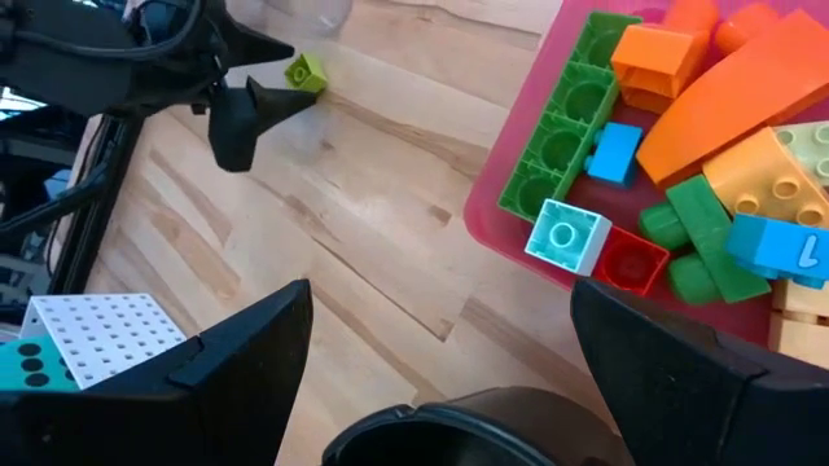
Query: Is the 0.017m finger gap wide enough to fit the light blue block at [571, 228]?
Result: Nope.
Query: Looking through the camera, how would the light blue block at [571, 228] have to move, left/right, up/down and forward/back, to end up at the yellow rounded block at [764, 187]? Measure in m.
Result: 0.08 to the right, 0.02 up, 0.02 back
Query: For the light blue block at [571, 228] to end up at the small light-blue block at [779, 247], does it shift right or left?
Result: right
